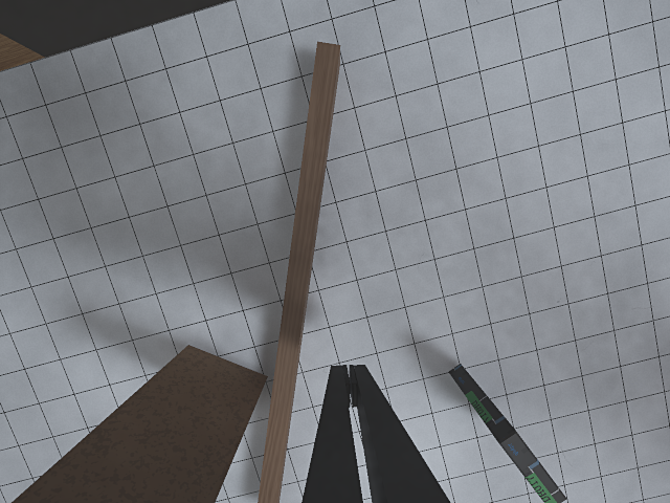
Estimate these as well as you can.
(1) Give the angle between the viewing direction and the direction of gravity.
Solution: 7 deg.
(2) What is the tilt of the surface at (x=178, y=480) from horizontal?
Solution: 90 deg.
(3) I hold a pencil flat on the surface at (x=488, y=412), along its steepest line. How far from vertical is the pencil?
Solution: 0 deg.
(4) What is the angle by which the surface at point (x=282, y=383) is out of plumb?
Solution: 90 deg.
